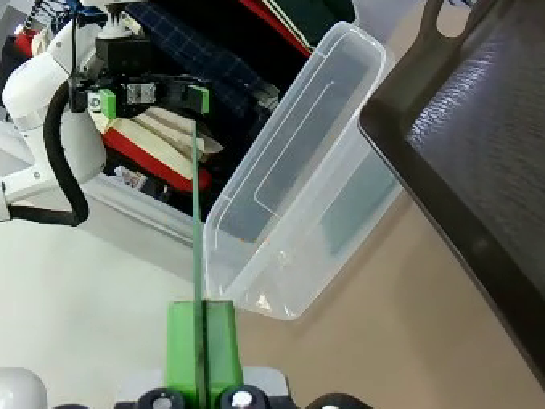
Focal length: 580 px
[request] Estimate how far from the lens the surface at (356, 385) is. No need to be exact.
[reply] 513 millimeters
[request] From where this photo was taken, how far away is the surface at (340, 313)? No need to be exact.
[reply] 593 millimeters
[request] If you measured straight from the surface at (356, 385) to the surface at (169, 129) with a ruler, what would you get? No need to be exact.
[reply] 1454 millimeters
